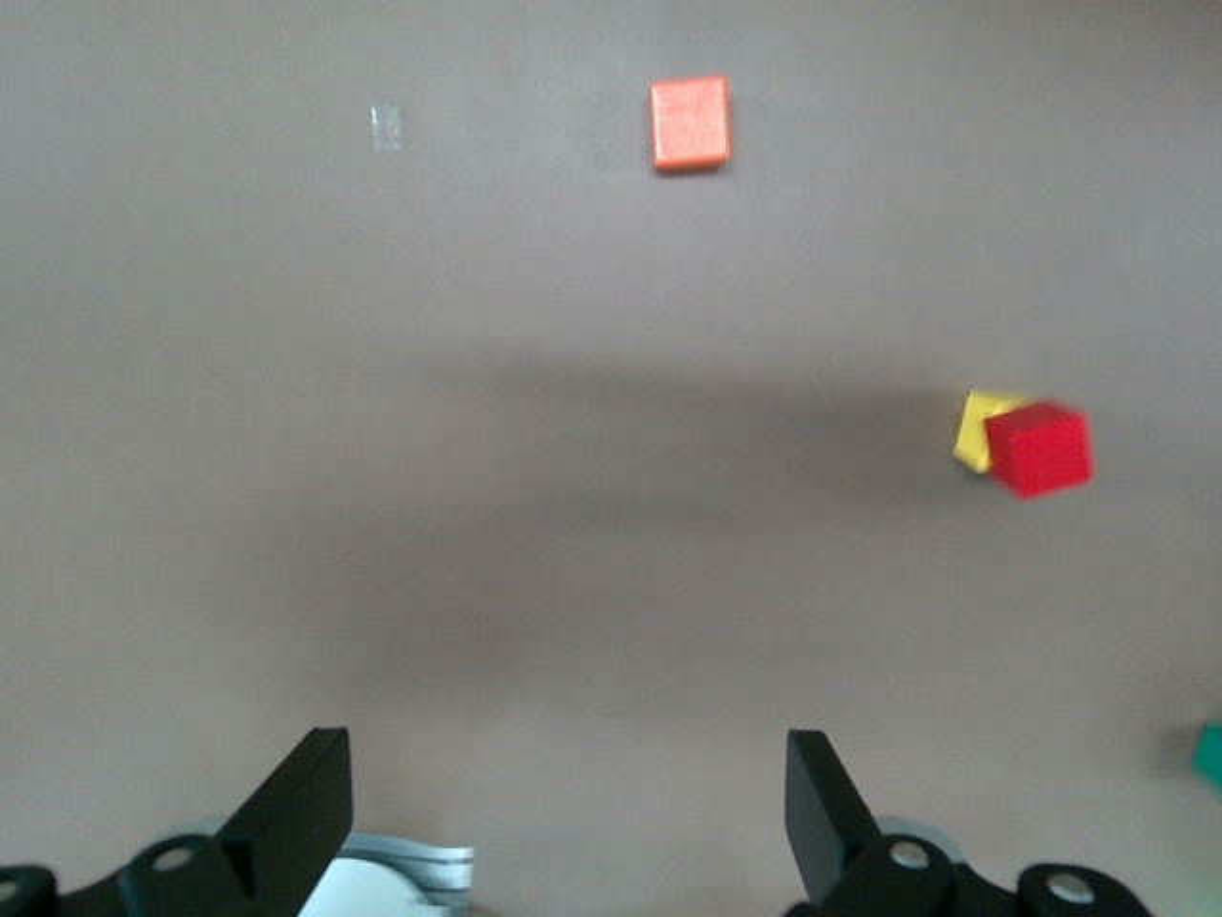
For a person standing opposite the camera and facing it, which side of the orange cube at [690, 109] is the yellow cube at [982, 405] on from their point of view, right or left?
left
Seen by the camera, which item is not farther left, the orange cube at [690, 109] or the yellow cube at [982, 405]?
the yellow cube
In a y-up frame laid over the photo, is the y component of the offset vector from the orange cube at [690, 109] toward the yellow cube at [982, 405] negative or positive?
negative
